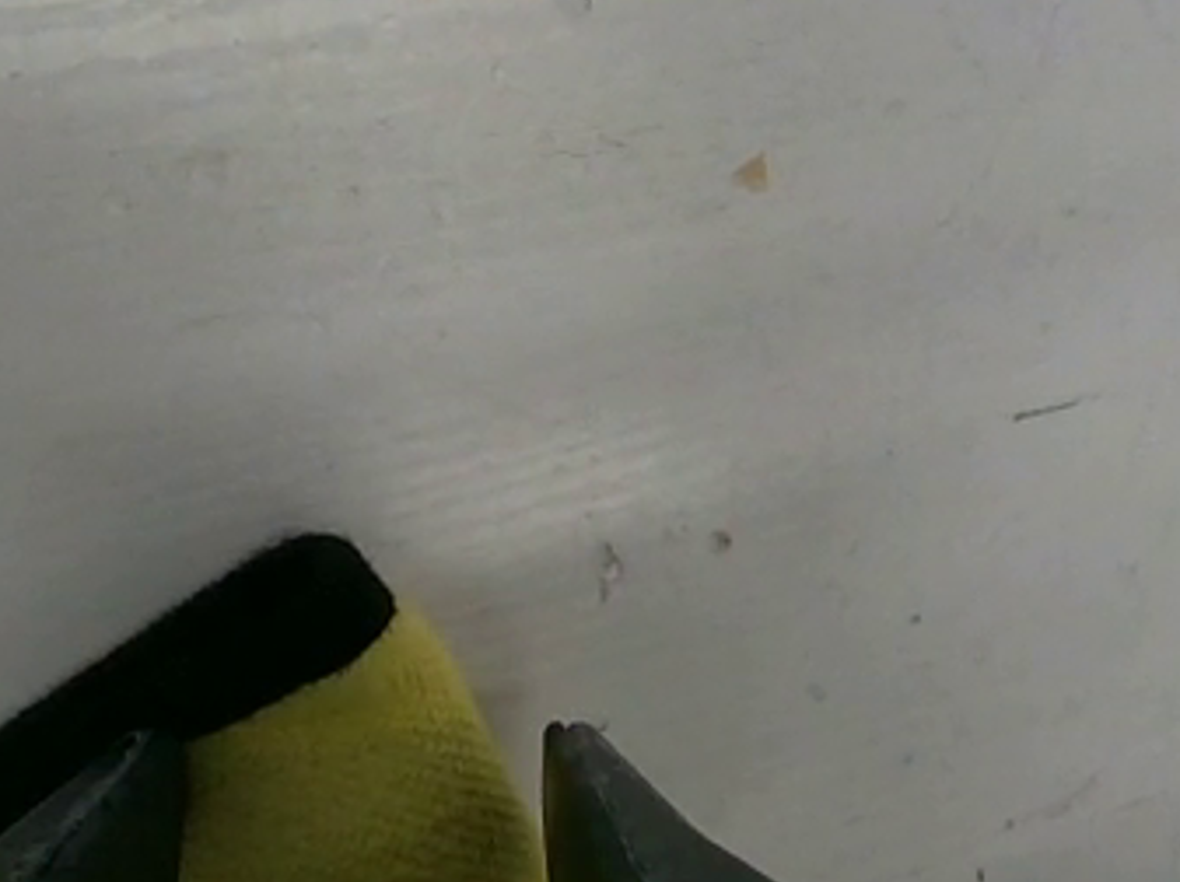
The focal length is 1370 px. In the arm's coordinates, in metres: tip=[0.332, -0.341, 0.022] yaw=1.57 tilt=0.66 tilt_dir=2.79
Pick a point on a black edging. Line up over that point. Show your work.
Black edging: pixel (295, 614)
Spot straight below the gripper: (354, 726)
Gap right in the image ~ -0.006 m
Gap up in the image ~ 0.013 m
Image right, in the arm's axes = (cos(yaw), sin(yaw)) = (cos(1.57), sin(1.57)) = (0.001, 1.000)
Image up, in the arm's axes = (-sin(yaw), cos(yaw)) = (-1.000, 0.001)
Move = gap right * image right + gap up * image up = -0.006 * (0.001, 1.000) + 0.013 * (-1.000, 0.001) = (-0.013, -0.006) m
New position = tip + move = (0.332, -0.341) + (-0.013, -0.006) = (0.319, -0.347) m
Distance to move = sqrt((-0.013)**2 + (-0.006)**2) = 0.014 m
Lined up before moving (within 0.02 m)? 0.014 < 0.02, so yes
